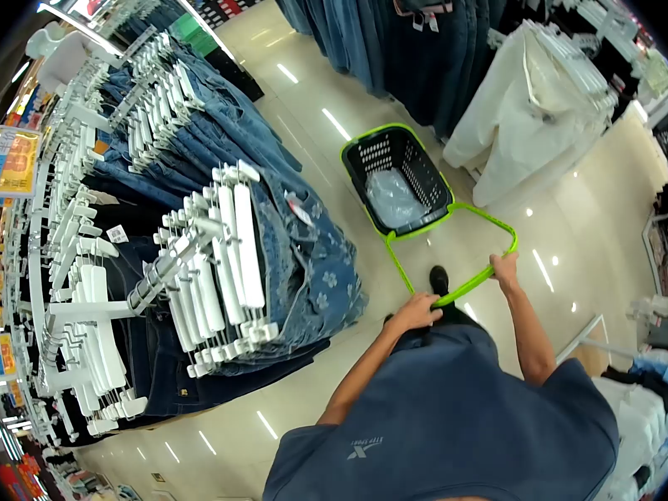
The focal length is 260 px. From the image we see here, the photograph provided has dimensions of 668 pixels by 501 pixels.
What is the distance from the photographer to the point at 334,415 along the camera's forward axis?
386 millimetres

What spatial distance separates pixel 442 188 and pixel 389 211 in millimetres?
422

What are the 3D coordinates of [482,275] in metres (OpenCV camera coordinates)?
(0.374, 0.057, 0.566)

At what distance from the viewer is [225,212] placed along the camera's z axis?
381 millimetres

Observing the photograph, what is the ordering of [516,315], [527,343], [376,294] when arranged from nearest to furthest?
[527,343] → [516,315] → [376,294]

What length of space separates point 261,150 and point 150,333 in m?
0.61

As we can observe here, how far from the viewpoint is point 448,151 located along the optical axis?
51.52 inches

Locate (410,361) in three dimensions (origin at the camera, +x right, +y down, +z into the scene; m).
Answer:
(0.144, 0.206, 0.432)

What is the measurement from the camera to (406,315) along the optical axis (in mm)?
541

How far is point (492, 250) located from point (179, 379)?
1595mm

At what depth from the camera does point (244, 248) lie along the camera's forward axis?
14.43 inches

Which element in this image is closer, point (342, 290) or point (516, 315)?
point (516, 315)

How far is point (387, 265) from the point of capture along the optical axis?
144.3 centimetres

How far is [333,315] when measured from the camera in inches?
21.88

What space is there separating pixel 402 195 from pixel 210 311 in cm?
135.5

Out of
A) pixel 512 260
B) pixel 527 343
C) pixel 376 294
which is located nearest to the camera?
pixel 527 343

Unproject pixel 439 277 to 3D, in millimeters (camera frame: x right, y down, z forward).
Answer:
(582, 144, 1331)

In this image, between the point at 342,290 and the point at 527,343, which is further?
the point at 342,290

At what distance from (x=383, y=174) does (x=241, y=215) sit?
4.260ft

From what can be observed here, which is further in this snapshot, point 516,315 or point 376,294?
point 376,294

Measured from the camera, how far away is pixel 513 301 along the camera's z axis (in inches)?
17.63

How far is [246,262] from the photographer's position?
366 millimetres

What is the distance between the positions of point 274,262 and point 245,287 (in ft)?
0.29
